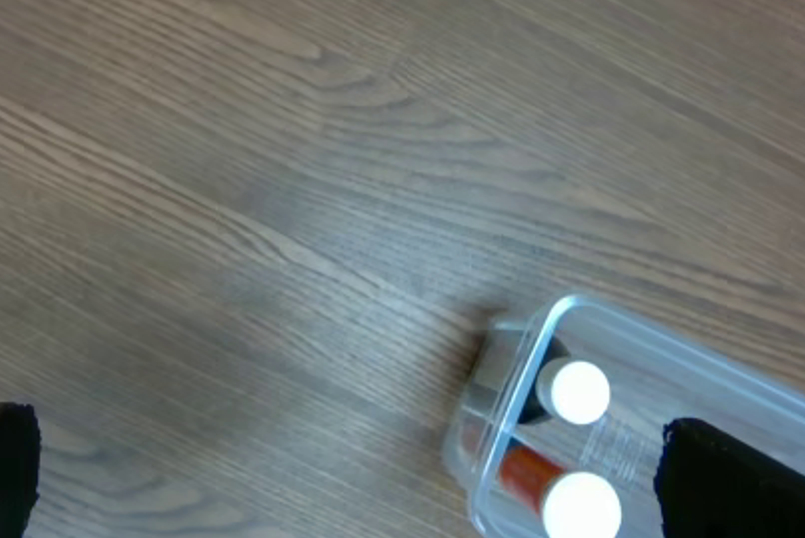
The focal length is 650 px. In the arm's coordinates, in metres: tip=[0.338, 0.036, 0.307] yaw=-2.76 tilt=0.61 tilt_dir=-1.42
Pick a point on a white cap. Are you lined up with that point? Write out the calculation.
White cap: pixel (580, 501)
Where the gripper would land if it went straight down: (262, 332)
Gap right in the picture ≈ 0.132 m
Gap up in the picture ≈ -0.065 m
Picture right, in the arm's axes = (cos(yaw), sin(yaw)) = (cos(-2.76), sin(-2.76)) = (-0.928, -0.372)
Picture up, in the arm's axes = (-sin(yaw), cos(yaw)) = (0.372, -0.928)
Move = gap right × picture right + gap up × picture up = 0.132 × (-0.928, -0.372) + (-0.065) × (0.372, -0.928) = (-0.147, 0.011) m
Target = tip + move = (0.338, 0.036) + (-0.147, 0.011) = (0.191, 0.047) m
Length of the move = √((-0.147)² + 0.011²) = 0.147 m
Lined up (within 0.02 m)? 0.147 ≥ 0.02, so no
